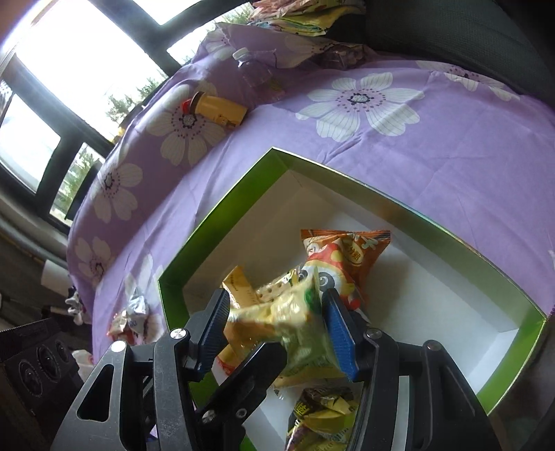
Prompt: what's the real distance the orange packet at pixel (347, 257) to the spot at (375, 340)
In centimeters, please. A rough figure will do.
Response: Around 8 cm.

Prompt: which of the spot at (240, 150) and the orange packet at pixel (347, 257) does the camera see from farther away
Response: I'd go with the spot at (240, 150).

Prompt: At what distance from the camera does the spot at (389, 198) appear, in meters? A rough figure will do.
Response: Approximately 0.11 m.

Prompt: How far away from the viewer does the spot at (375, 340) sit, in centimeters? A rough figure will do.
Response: Approximately 7 cm.

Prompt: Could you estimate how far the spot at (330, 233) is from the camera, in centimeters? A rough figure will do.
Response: It's 17 cm away.

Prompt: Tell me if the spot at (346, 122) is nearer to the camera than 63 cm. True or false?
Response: True

